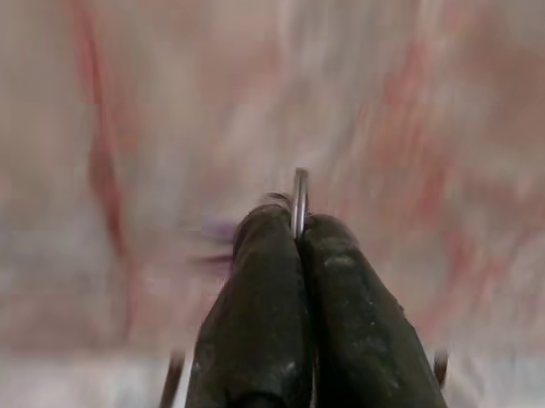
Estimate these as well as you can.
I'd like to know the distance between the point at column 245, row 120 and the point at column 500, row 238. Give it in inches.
~10.7 in
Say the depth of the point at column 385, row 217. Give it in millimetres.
I'd estimate 302 mm.
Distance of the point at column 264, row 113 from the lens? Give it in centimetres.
I'd estimate 20.9 cm.
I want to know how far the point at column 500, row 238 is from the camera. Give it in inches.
About 14.0 in from the camera.
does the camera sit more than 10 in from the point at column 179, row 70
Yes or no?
no
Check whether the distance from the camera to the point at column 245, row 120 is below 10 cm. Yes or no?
no
